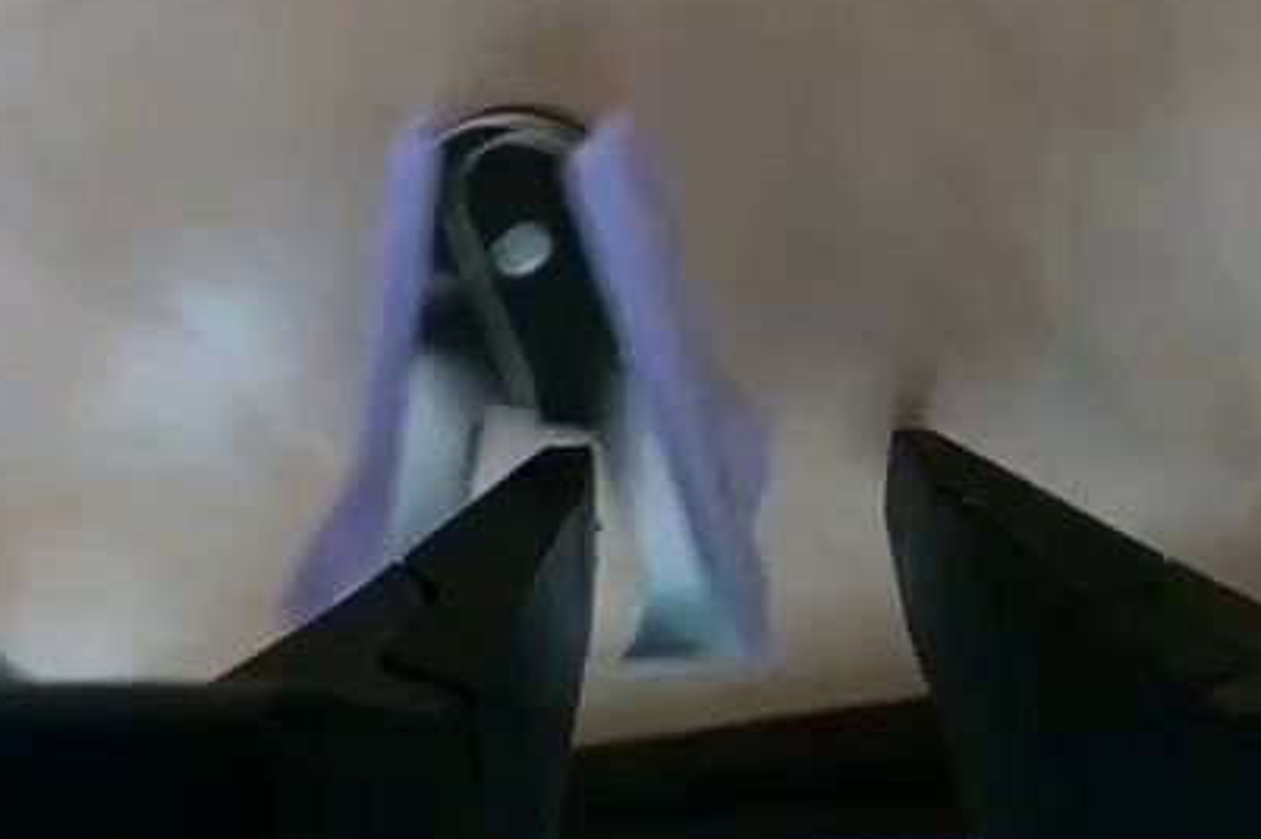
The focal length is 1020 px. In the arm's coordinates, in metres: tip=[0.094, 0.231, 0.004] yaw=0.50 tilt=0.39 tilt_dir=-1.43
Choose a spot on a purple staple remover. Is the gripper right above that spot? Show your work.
Purple staple remover: at (533, 322)
Where the gripper would land: (741, 419)
Offset right in the picture ≈ -0.022 m
Offset up in the picture ≈ 0.014 m
Picture right, in the arm's axes = (cos(yaw), sin(yaw)) = (cos(0.50), sin(0.50)) = (0.878, 0.479)
Picture up, in the arm's axes = (-sin(yaw), cos(yaw)) = (-0.479, 0.878)
Move = offset right * picture right + offset up * picture up = -0.022 * (0.878, 0.479) + 0.014 * (-0.479, 0.878) = (-0.026, 0.002) m
Goal = tip + move = (0.094, 0.231) + (-0.026, 0.002) = (0.068, 0.233) m
Length of the move = sqrt((-0.026)^2 + 0.002^2) = 0.026 m
Lined up (within 0.02 m)? 0.026 >= 0.02, so no
